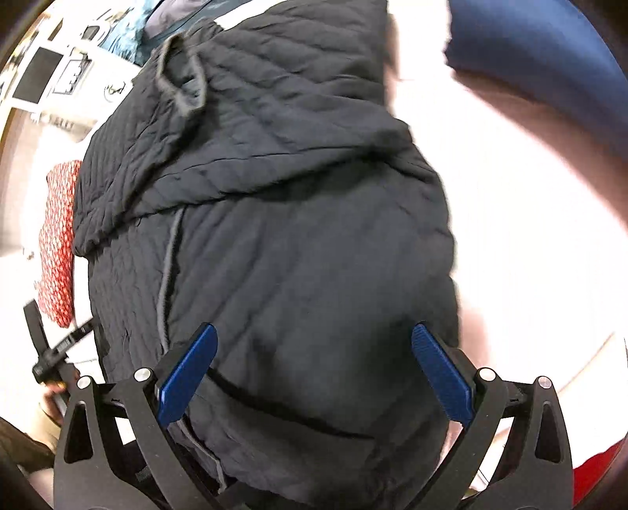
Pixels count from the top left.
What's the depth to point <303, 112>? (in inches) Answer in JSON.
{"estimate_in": 5.2}
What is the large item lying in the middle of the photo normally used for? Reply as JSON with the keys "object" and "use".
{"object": "quilted jacket", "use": "worn on the upper body to keep warm"}
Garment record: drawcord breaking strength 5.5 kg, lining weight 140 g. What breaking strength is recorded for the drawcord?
5.5 kg
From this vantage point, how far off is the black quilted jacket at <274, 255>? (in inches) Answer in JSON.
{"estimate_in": 5.5}
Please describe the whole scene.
A dark quilted garment with a grey drawcord is spread out on a pale pink surface, with two blue-padded gripper fingers reaching in from the bottom. Blue fabric lies at the upper right, and a red patterned item is at the left. Part of a second black device and a person's hand can be seen at the lower left.
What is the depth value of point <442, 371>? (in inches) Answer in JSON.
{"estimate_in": 3.0}
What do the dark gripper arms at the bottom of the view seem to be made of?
Black plastic with blue pads
